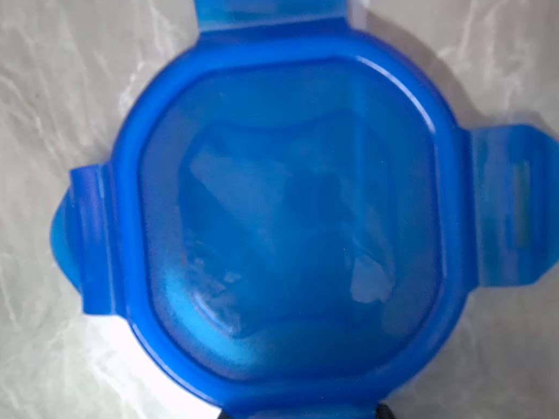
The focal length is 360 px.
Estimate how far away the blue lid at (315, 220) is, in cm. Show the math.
True size ≈ 8.5 cm
Edge pixels: (159, 74), (444, 341)
Apparent size = √((444 − 159)² + (341 − 74)²) = 391 px
Depth = focal length × true size / apparent size = 360 × 8.5 / 391 = 7.8 cm
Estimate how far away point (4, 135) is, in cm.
9.9
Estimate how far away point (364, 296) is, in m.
0.08
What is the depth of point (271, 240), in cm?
8.4
